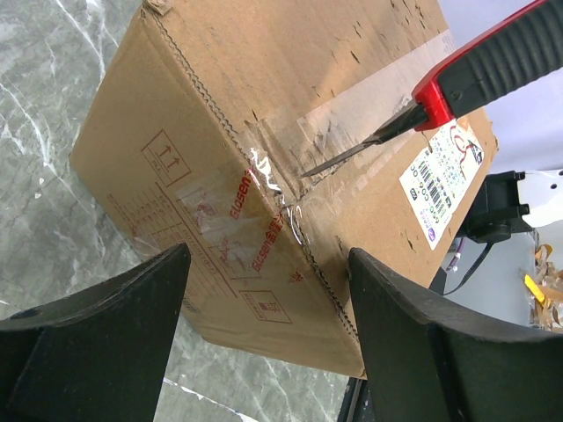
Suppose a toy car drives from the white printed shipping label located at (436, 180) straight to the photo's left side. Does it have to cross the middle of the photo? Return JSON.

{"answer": "yes"}

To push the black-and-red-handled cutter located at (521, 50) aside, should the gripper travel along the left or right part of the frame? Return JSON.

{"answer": "right"}

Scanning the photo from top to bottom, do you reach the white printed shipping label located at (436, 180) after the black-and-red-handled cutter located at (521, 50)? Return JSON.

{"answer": "yes"}

